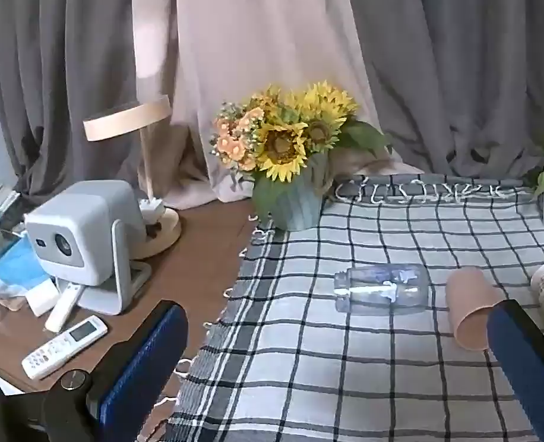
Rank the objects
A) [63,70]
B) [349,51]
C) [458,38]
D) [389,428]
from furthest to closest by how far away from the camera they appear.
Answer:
[63,70] > [349,51] > [458,38] > [389,428]

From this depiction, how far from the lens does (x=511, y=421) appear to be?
0.939 feet

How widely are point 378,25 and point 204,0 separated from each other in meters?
0.36

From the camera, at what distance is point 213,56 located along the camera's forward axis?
0.69m

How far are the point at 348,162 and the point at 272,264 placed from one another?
30.3 centimetres

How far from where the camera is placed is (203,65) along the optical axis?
707mm

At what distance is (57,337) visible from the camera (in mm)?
493

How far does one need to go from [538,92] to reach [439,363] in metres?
0.62

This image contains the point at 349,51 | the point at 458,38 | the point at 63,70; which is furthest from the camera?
the point at 63,70

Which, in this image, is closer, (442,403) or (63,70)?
(442,403)

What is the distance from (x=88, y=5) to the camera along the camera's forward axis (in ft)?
2.22

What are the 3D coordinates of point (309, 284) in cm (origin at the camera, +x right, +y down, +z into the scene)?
(5.7, 10.0, 56.9)

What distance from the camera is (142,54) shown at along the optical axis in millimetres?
730

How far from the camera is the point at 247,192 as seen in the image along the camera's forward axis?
88.6cm

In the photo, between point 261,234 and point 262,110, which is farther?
point 261,234

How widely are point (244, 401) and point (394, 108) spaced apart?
25.53 inches

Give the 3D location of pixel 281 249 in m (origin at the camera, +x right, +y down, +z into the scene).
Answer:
(0.017, 0.052, 0.666)

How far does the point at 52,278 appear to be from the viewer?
0.63 m

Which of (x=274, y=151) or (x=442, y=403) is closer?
(x=442, y=403)

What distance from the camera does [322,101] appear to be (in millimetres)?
630

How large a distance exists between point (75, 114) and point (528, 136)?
1067mm

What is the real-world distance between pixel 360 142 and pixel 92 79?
0.65 meters

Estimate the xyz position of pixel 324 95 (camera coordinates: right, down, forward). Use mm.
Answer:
(93, -231, 641)
